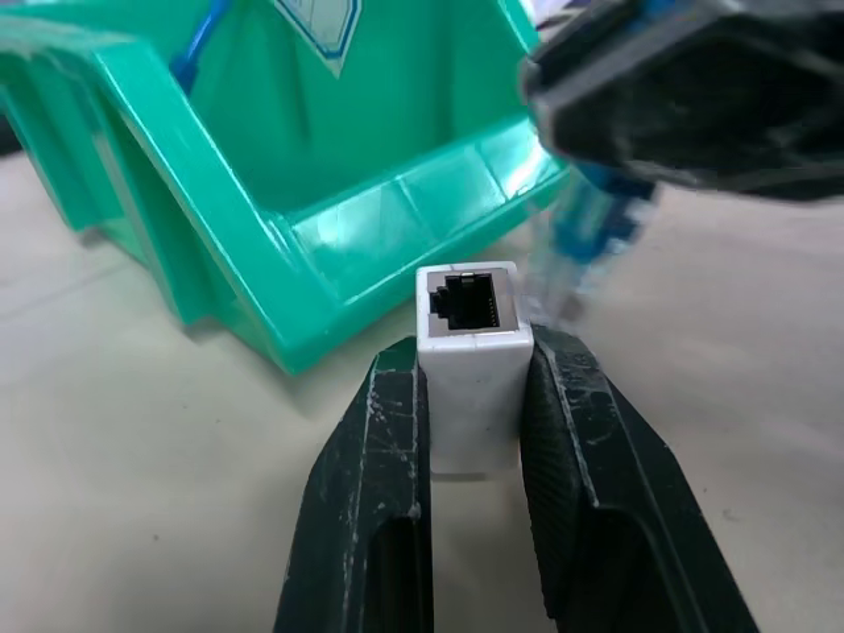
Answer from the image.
Query: How far into the scene is the white coupler, counting from the camera?
Options: 5cm | 8cm | 14cm | 23cm
Result: 8cm
Query: I'm curious how long the white coupler is.
Options: 2cm | 4cm | 1cm | 7cm
Result: 4cm
